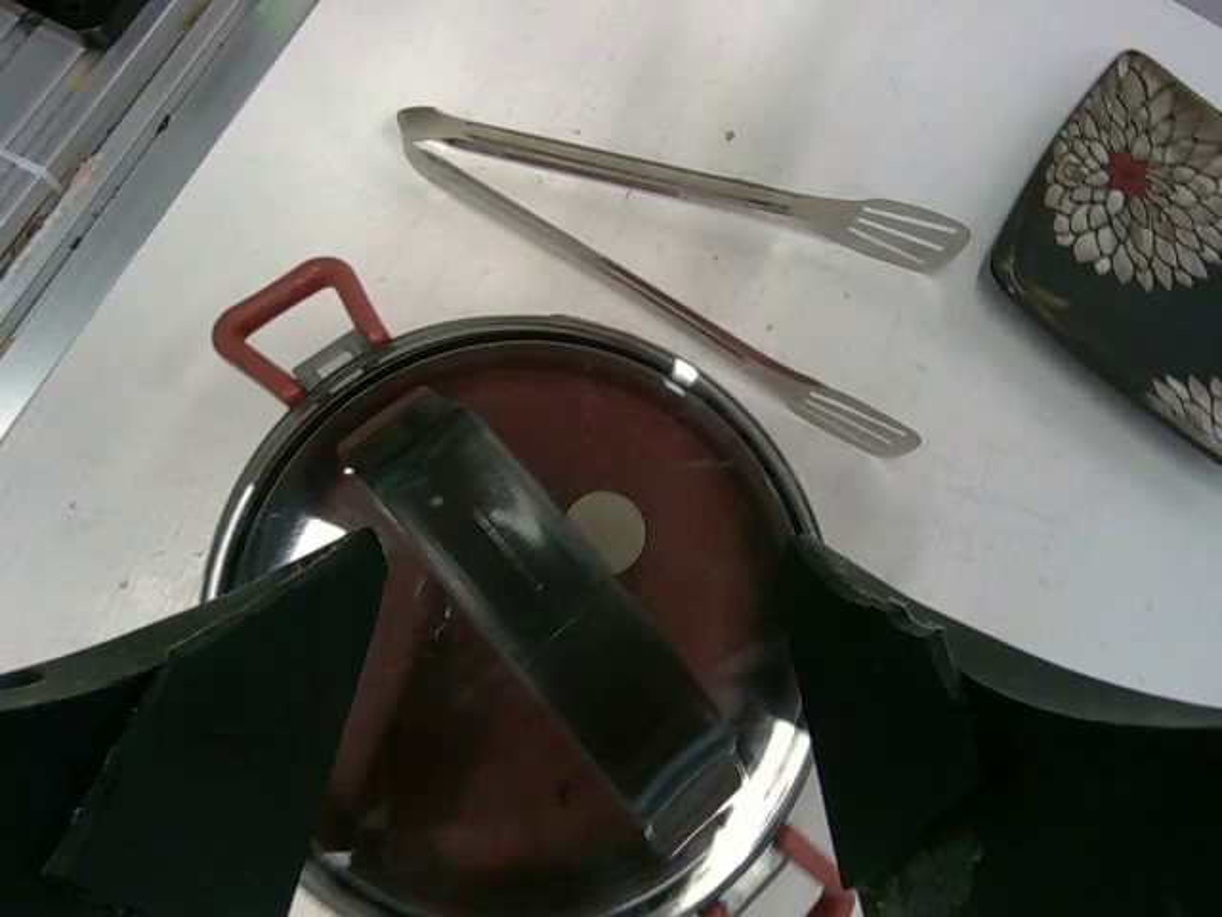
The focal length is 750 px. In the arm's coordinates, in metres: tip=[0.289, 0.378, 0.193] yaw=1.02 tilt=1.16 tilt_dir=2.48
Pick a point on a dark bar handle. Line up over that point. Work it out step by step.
Dark bar handle: pixel (543, 619)
Going straight down, the gripper lands at: (580, 552)
Gap right in the picture ≈ -0.009 m
Gap up in the picture ≈ -0.014 m
Picture right, in the arm's axes = (cos(yaw), sin(yaw)) = (cos(1.02), sin(1.02)) = (0.523, 0.852)
Picture up, in the arm's axes = (-sin(yaw), cos(yaw)) = (-0.852, 0.523)
Move = gap right × picture right + gap up × picture up = -0.009 × (0.523, 0.852) + (-0.014) × (-0.852, 0.523) = (0.007, -0.015) m
Target = tip + move = (0.289, 0.378) + (0.007, -0.015) = (0.296, 0.363) m
Distance to move = √(0.007² + (-0.015)²) = 0.017 m
Lined up to begin with (within 0.02 m)? 0.017 < 0.02, so yes
